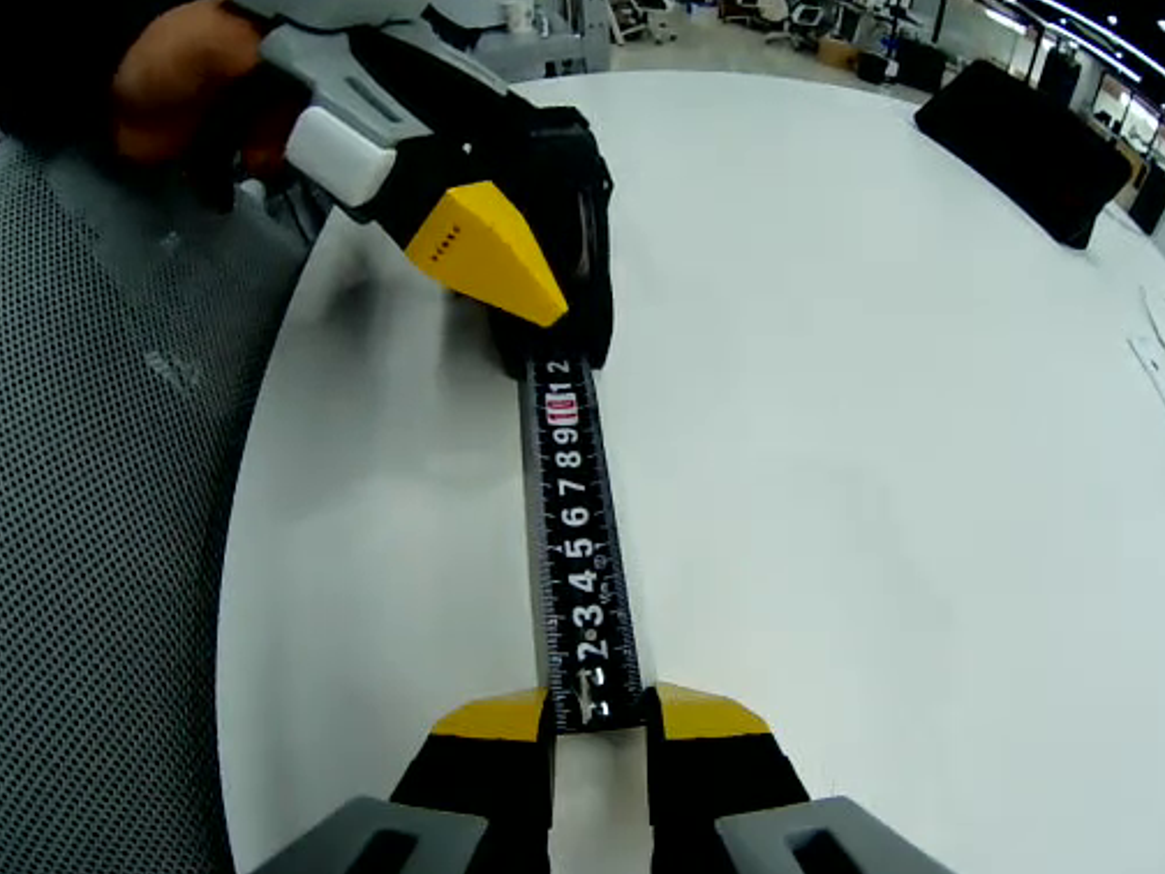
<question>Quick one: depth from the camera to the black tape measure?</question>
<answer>0.123 metres</answer>
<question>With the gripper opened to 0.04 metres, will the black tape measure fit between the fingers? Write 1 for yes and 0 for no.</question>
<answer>1</answer>
